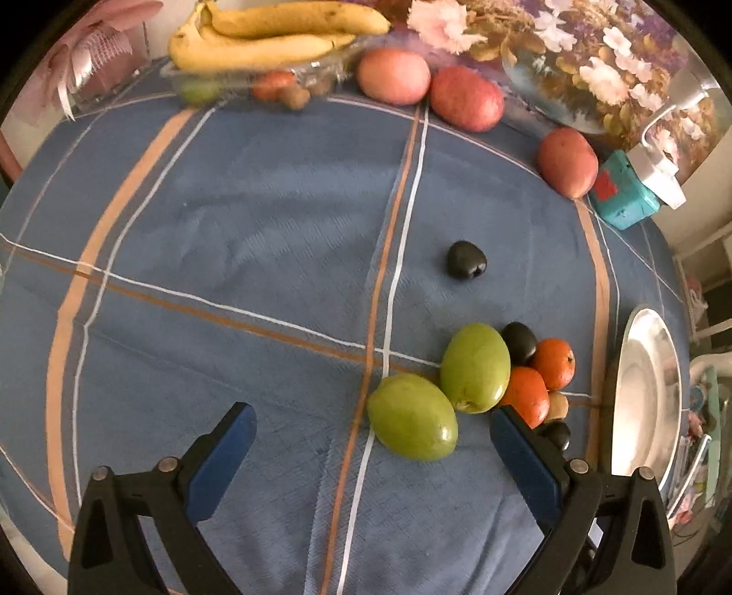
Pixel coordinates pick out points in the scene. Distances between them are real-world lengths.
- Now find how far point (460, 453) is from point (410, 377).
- approx. 6.4 cm
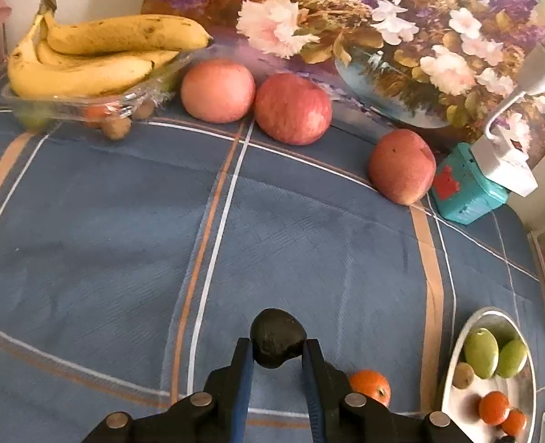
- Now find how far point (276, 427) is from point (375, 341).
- approx. 9.9 cm
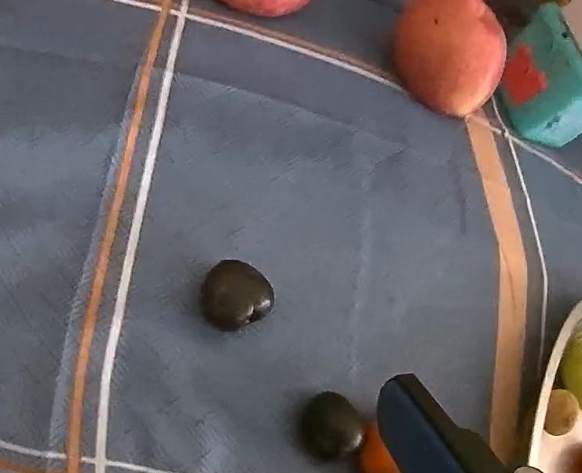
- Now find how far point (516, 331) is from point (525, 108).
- approx. 16.5 cm
